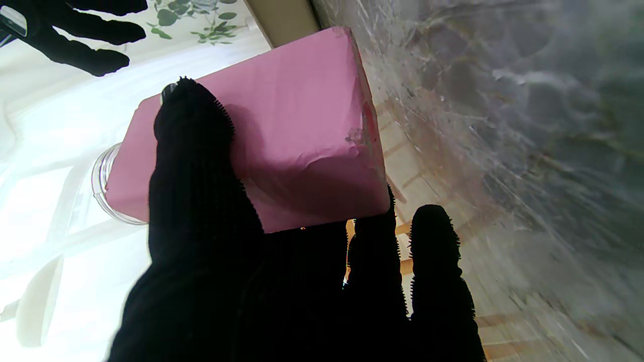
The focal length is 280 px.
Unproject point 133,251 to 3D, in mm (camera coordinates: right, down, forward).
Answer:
(-297, 108, 447)

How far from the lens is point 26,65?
0.831 m

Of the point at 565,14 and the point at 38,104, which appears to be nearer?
the point at 565,14

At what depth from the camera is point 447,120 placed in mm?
104

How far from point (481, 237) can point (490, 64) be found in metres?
0.099

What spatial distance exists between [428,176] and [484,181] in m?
0.069

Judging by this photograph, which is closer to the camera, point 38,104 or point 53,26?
point 53,26

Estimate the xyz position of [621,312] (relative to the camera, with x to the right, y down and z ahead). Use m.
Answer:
(0.076, 0.032, 0.066)

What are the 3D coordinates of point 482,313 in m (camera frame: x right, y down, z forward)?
(0.143, 0.110, 0.233)

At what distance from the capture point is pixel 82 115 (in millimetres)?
700

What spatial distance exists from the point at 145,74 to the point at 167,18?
0.250 m

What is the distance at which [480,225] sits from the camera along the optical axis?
0.426 ft

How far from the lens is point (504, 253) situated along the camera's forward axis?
11.8cm

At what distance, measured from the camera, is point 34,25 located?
0.206 m

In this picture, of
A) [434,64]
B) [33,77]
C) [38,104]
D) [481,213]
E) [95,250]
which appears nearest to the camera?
[434,64]

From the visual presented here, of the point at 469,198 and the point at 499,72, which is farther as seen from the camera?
the point at 469,198

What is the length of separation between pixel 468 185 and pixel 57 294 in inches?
22.81

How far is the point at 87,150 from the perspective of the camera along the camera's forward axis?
25.11 inches

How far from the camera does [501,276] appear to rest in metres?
0.138

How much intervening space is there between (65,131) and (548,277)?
937 millimetres

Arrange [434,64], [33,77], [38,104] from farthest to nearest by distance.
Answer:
[33,77] → [38,104] → [434,64]

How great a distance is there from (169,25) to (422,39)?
1011 millimetres

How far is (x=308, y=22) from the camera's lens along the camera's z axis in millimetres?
207
